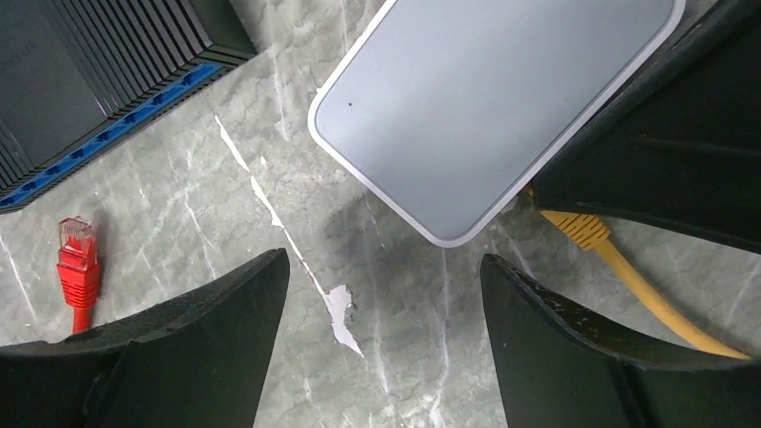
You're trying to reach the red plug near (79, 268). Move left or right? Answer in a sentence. With the gripper as reference, the red plug near (79, 268) sits to the left.
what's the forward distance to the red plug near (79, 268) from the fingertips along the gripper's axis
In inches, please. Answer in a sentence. The along-axis distance from the fingertips to the red plug near (79, 268) works out to 0.6 inches.
